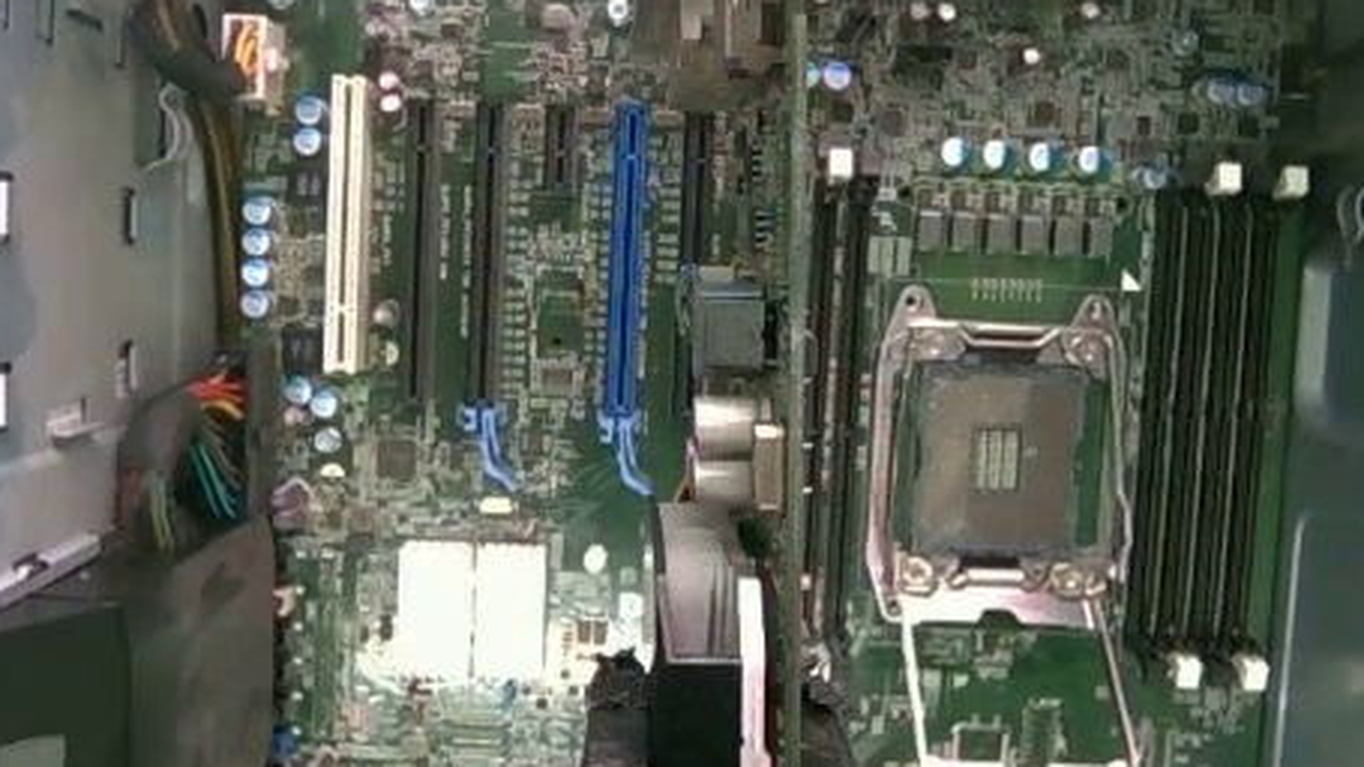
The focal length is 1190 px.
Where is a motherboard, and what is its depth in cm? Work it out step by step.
Location: (553, 304)
Edge pixels: (280, 359), (1284, 386)
Size in pixels = √((1284 − 280)² + (386 − 359)²) = 1004 px
Real size ≈ 30.6 cm
Depth = focal length × real size / size in pixels = 1190 × 30.6 / 1004 = 36.3 cm
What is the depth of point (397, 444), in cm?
35.8
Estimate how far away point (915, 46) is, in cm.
34.6
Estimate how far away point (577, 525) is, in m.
0.36
